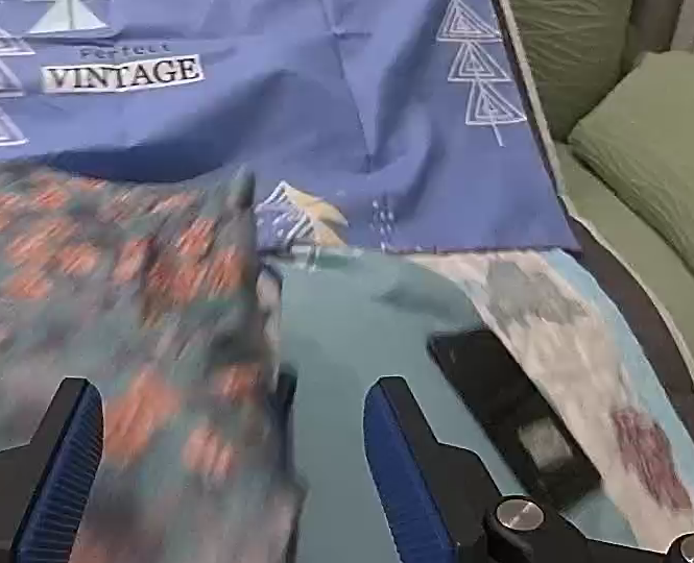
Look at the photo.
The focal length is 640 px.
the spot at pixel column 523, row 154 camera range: 75.3 cm
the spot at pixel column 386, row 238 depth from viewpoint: 59.9 cm
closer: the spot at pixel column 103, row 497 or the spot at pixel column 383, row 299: the spot at pixel column 103, row 497
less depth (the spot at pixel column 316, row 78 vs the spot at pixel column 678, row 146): the spot at pixel column 316, row 78
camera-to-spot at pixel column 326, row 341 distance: 41.7 cm
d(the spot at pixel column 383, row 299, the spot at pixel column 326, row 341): 7.5 cm
